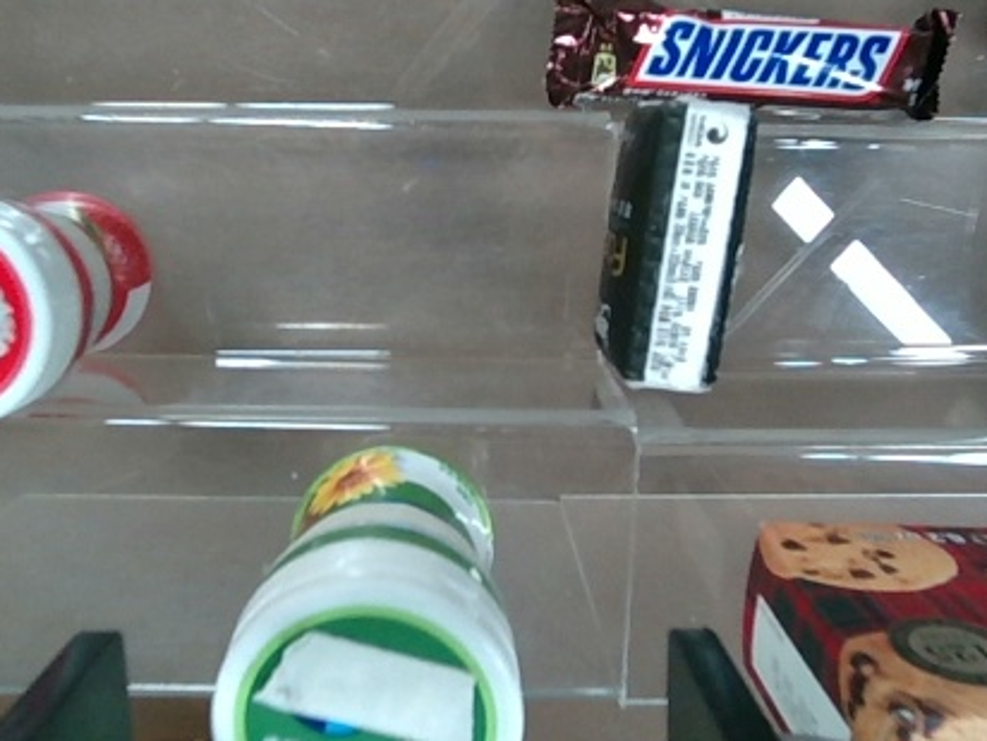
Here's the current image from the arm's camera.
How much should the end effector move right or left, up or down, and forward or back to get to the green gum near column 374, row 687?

left 0.5 centimeters, down 0.9 centimeters, forward 0.1 centimeters

